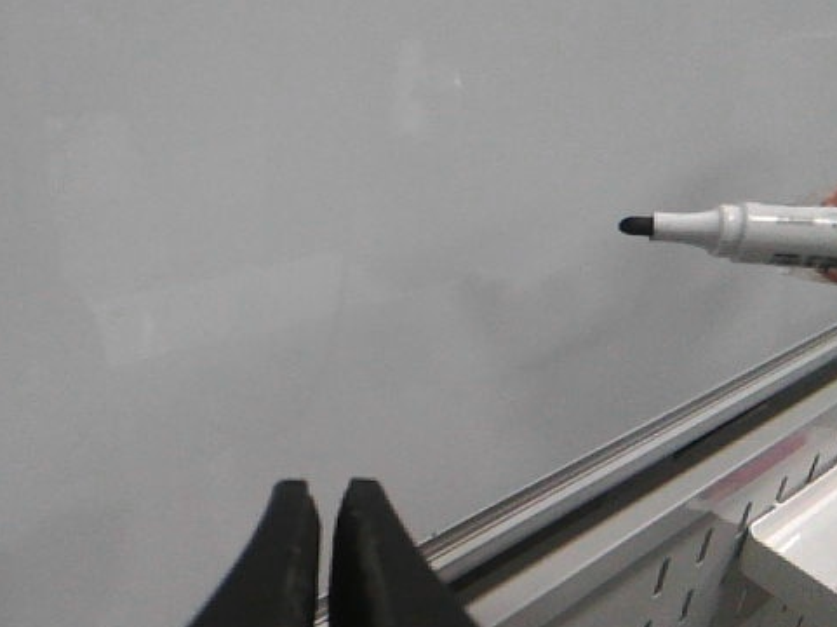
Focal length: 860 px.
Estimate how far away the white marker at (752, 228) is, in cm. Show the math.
Physical size ~ 1.5 cm
Endpoints: (751, 262), (754, 202)
Apparent size = sqrt((754 - 751)**2 + (262 - 202)**2) = 60 px
Distance = focal length * physical size / apparent size = 860 * 1.5 / 60 = 21.5 cm
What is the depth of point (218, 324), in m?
0.192
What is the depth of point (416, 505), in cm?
26.2
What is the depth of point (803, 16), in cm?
30.9
